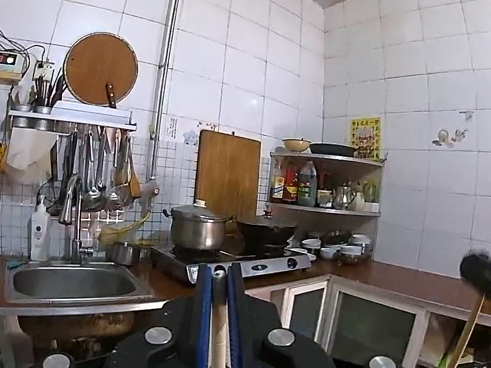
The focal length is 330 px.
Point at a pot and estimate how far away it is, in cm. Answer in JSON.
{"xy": [196, 227], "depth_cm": 133.6}
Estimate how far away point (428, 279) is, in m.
1.495
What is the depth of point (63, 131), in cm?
128.6
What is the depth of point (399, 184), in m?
1.853
